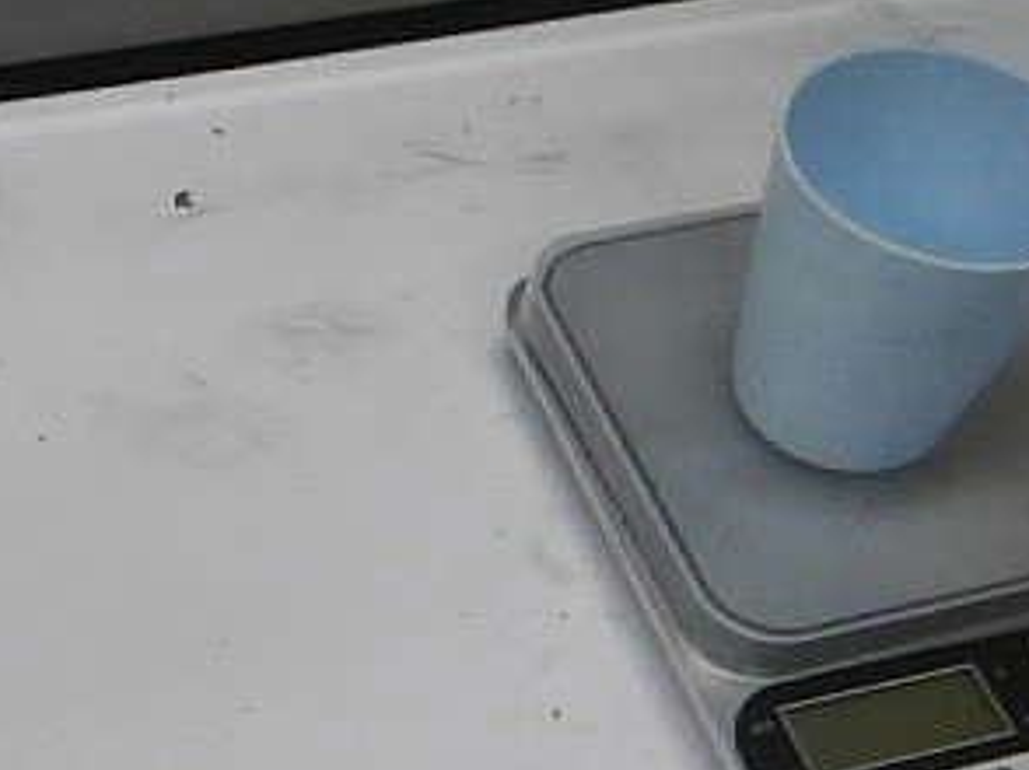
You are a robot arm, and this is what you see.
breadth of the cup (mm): 69
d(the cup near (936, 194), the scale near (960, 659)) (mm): 115
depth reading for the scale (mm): 426
